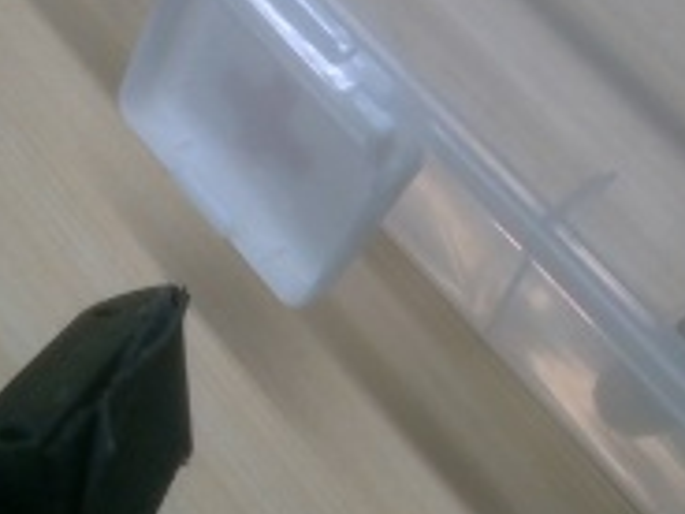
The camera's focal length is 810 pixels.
**How far would I have to move to get from the surface at x=619, y=135 to the surface at x=645, y=169 in a straight line?**
0.5 inches.

**2 inches: is the surface at x=132, y=400 farther than that from the camera? True or false?**
True.

**Depth to the surface at x=236, y=258, please.**
9.3 inches.

**From the surface at x=683, y=288, how far is the surface at x=132, y=400?**
7.5 inches.

**Of the surface at x=418, y=396 and the surface at x=269, y=255, is the latter farther from the camera? True or false?**
False.

